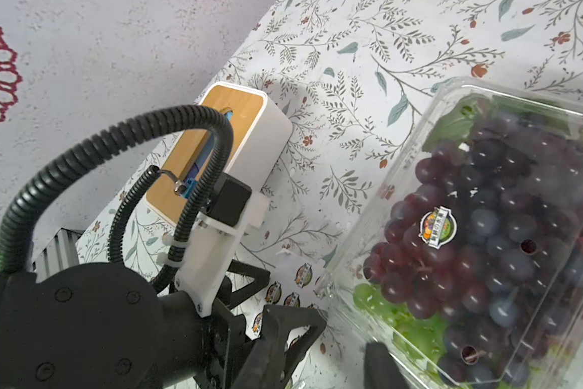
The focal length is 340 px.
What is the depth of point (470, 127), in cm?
24.1
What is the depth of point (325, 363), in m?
0.300
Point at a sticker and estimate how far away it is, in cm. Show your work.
Pixel: (439, 228)
Edges: (421, 237), (454, 219)
Apparent span = sqrt((454 - 421)^2 + (237 - 219)^2) = 38 px
Real span: about 2.3 cm
Depth = focal length * real span / apparent span = 340 * 2.3 / 38 = 20.6 cm
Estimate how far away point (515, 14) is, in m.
0.357
